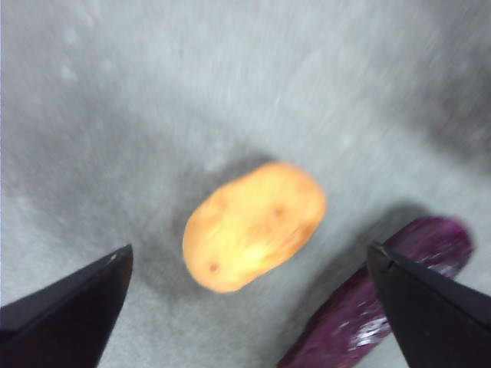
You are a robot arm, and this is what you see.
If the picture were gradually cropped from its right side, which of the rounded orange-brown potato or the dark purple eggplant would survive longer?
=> The rounded orange-brown potato
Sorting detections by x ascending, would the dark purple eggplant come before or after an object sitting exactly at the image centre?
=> After
